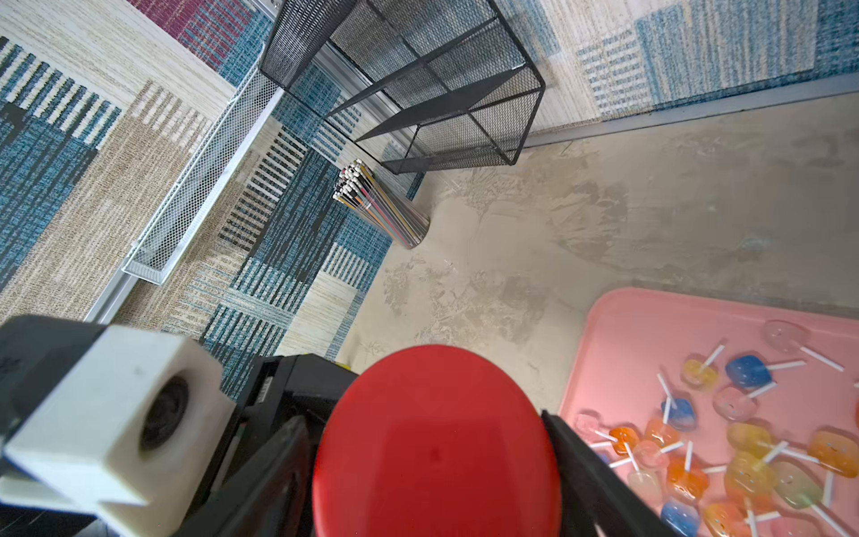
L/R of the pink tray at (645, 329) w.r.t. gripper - right
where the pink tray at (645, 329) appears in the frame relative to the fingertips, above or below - above
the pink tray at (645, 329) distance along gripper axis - 0.176 meters
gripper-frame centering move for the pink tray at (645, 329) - right 0.213 meters; down 0.094 meters
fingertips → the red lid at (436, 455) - 0.016 meters
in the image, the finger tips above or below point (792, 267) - below
